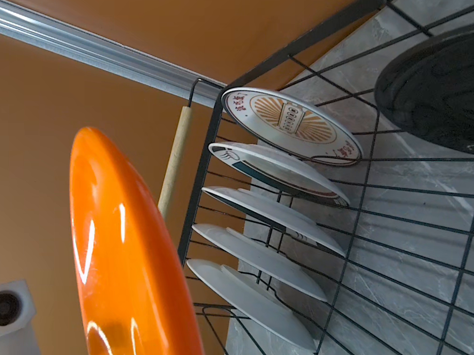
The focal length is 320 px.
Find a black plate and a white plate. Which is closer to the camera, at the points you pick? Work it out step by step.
Black plate: at (462, 90), depth ≈ 17.8 cm
White plate: at (277, 118), depth ≈ 41.4 cm
Depths: 17.8 < 41.4
Closer to the camera: black plate
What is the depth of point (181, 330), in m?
0.067
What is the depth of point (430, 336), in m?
0.264
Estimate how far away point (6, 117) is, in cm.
60.2
